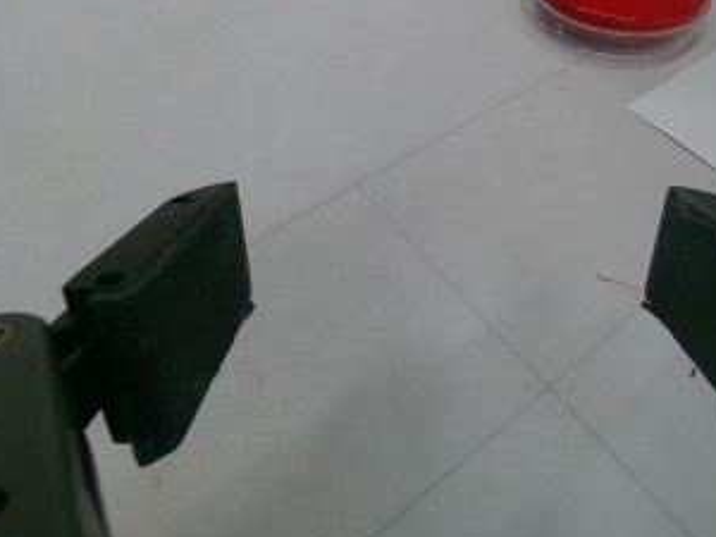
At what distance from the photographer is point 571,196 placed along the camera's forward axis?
0.17 meters

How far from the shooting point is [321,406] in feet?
0.46

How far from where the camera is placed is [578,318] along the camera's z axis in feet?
0.48

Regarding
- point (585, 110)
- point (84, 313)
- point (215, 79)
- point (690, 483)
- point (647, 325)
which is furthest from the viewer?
point (215, 79)

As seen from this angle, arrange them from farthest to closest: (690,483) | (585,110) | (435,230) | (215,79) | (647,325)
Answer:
(215,79), (585,110), (435,230), (647,325), (690,483)

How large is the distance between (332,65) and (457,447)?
16.1cm

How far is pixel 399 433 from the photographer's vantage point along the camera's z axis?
5.29 inches

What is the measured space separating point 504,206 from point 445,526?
0.329ft

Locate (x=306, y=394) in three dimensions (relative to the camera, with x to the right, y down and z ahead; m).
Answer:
(-0.013, 0.034, 0.142)

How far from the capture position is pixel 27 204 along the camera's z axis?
189mm

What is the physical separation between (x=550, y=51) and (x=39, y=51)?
221 mm

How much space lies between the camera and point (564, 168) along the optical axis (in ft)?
0.58

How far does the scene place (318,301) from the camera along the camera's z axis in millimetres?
158

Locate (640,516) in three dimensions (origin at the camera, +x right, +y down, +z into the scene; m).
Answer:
(0.068, 0.060, 0.117)

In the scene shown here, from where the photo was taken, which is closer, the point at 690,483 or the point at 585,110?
the point at 690,483

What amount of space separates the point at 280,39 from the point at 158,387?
0.642 ft

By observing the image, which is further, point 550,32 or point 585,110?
point 550,32

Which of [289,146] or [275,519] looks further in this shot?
[289,146]

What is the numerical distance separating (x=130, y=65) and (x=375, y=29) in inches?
4.16

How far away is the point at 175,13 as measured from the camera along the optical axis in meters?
0.25

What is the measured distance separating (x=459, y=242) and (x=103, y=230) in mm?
117

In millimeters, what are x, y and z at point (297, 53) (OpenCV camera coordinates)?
(-25, -92, 225)

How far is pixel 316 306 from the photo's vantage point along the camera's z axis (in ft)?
0.51
